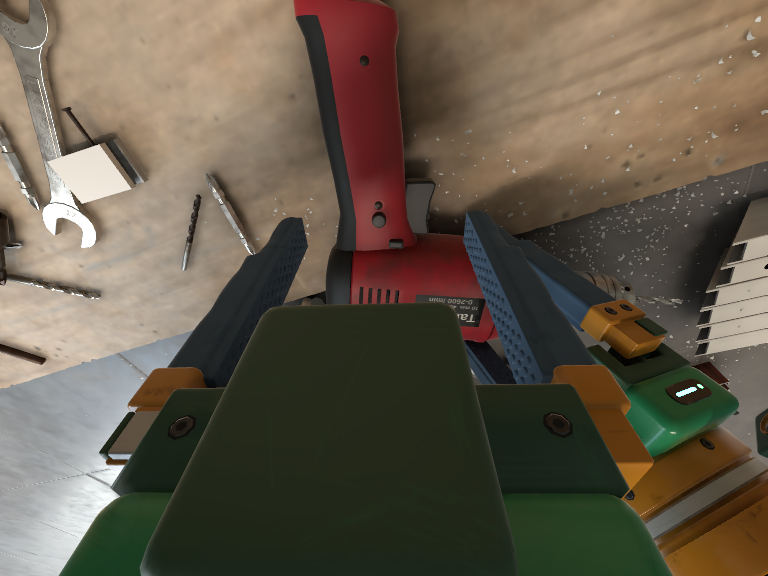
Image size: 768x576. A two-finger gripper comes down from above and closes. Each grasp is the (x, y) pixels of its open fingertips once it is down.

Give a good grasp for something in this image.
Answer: [[75, 129], [132, 204]]

